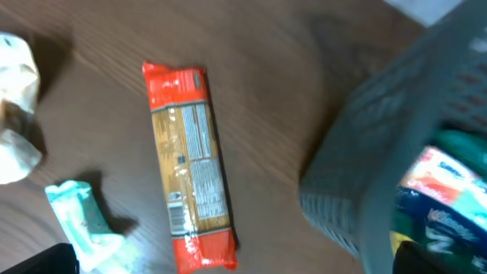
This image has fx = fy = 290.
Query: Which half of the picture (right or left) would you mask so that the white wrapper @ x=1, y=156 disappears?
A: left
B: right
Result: A: left
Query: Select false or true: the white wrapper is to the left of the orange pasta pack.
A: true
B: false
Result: A: true
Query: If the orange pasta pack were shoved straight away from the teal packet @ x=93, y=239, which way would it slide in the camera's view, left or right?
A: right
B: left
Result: A: right
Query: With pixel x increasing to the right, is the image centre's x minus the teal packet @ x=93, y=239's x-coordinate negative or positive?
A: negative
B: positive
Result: B: positive
